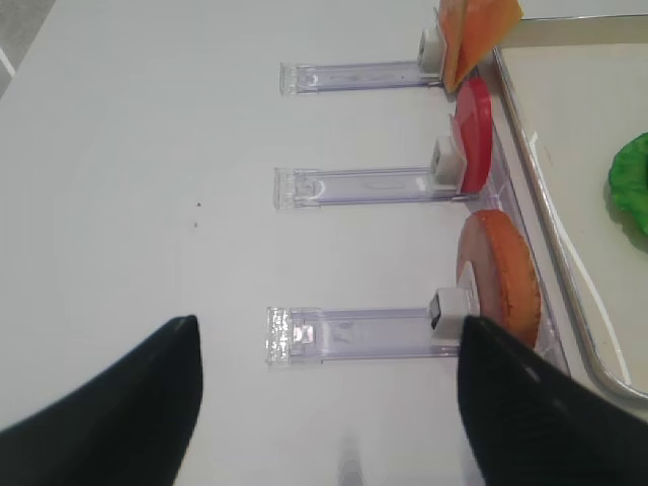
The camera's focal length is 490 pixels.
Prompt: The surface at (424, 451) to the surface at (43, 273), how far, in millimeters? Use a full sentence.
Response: The segment joining the surface at (424, 451) and the surface at (43, 273) has a length of 290 millimeters.

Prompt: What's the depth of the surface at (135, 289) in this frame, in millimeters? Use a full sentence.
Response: The distance from the camera to the surface at (135, 289) is 355 millimeters.

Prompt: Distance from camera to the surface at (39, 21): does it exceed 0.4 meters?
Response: yes

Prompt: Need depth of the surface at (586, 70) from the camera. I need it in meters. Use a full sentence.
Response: Looking through the camera, the surface at (586, 70) is about 0.467 meters away.

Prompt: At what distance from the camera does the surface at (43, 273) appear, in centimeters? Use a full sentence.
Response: In camera coordinates, the surface at (43, 273) has a depth of 36.6 centimeters.

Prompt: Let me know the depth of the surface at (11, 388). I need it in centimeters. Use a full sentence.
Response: The camera sees the surface at (11, 388) at a depth of 31.7 centimeters.

